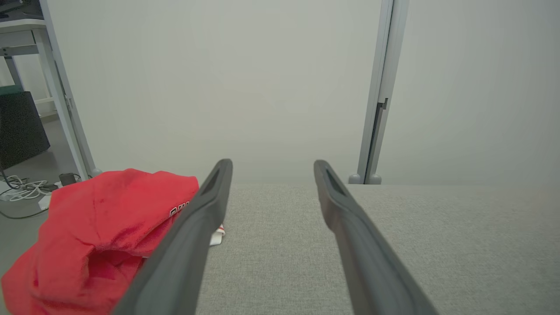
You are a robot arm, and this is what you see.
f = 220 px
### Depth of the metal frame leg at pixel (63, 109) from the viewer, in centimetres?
about 76.5 cm

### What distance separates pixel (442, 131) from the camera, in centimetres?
about 66.9 cm

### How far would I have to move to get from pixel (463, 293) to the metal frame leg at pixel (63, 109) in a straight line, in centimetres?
about 119.4 cm

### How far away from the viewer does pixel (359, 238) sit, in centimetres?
about 6.5 cm

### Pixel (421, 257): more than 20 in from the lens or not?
nope

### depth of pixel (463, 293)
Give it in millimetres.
about 222 mm

